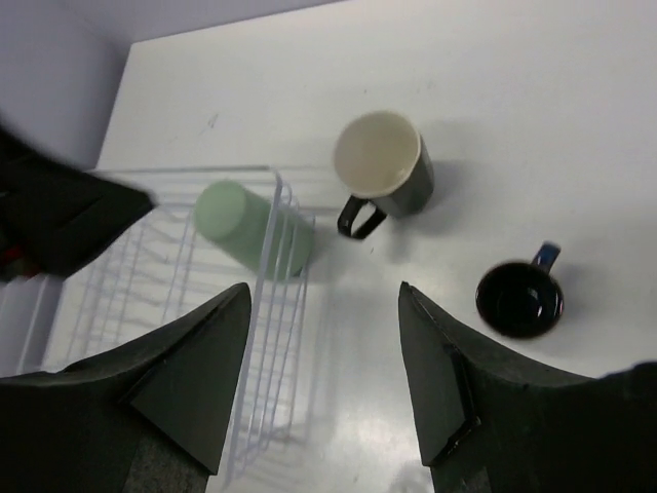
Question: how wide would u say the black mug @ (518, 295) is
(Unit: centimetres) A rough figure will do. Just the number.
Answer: 6

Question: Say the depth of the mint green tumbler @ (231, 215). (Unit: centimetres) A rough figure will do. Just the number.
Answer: 37

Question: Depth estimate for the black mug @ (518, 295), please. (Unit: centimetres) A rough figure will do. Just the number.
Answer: 37

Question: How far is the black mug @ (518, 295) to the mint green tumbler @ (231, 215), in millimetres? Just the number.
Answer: 278

